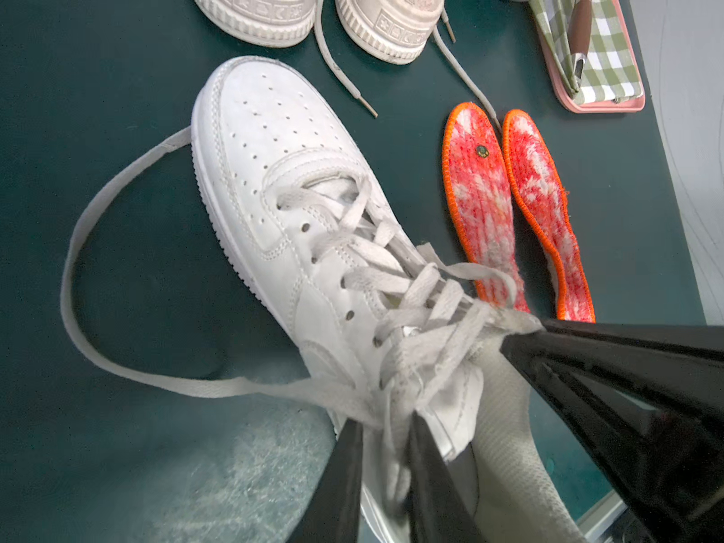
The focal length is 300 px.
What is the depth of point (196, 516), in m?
0.15
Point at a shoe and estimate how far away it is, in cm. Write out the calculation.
Location: (276, 23)
Endpoints: (214, 23), (313, 23)
Size in pixels = 313 - 214 = 99 px
Real size ≈ 5.9 cm
Depth = focal length · real size / size in pixels = 300 · 5.9 / 99 = 17.9 cm
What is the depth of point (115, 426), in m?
0.14
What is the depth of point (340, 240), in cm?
14.1
